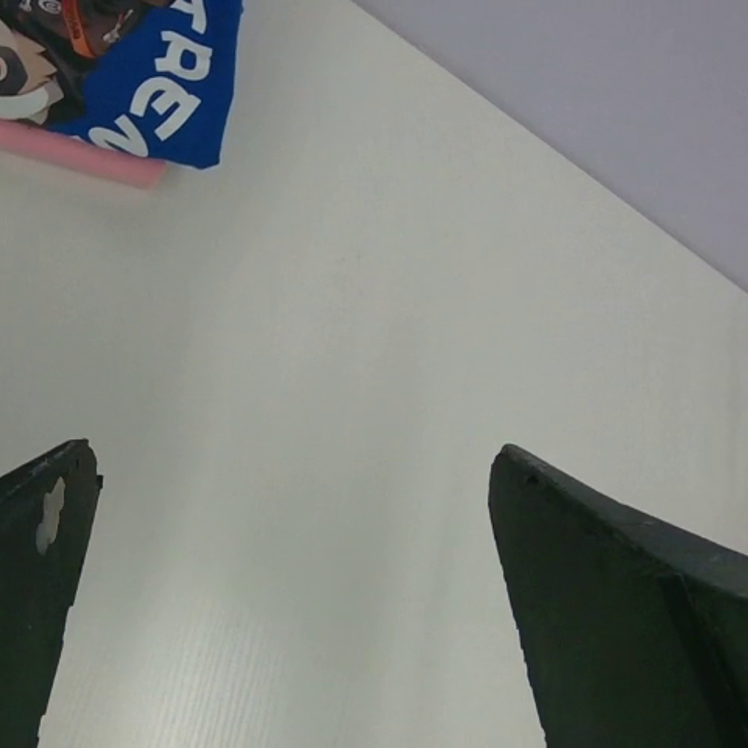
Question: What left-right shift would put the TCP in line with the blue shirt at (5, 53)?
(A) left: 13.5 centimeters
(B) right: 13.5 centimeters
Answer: A

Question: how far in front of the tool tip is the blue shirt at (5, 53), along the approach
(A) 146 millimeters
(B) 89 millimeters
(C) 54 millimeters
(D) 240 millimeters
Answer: D

